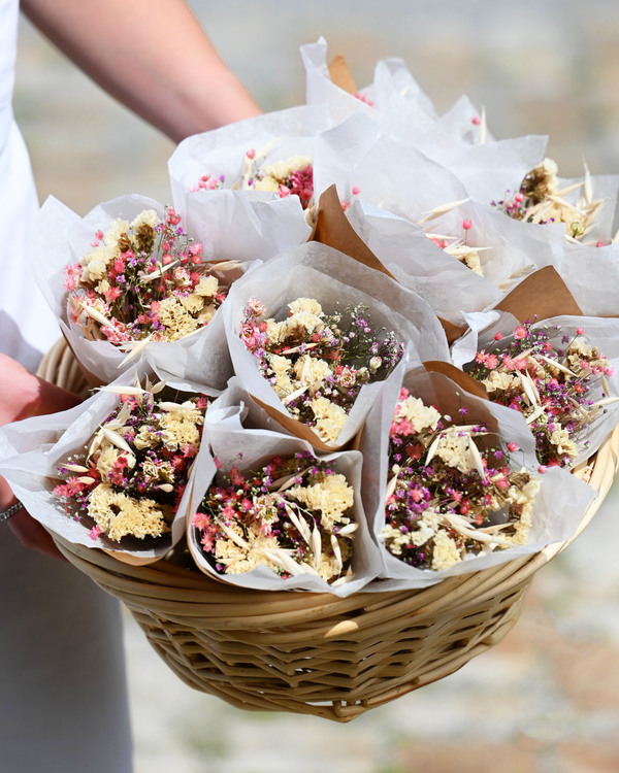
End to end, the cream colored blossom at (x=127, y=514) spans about 50 mm.
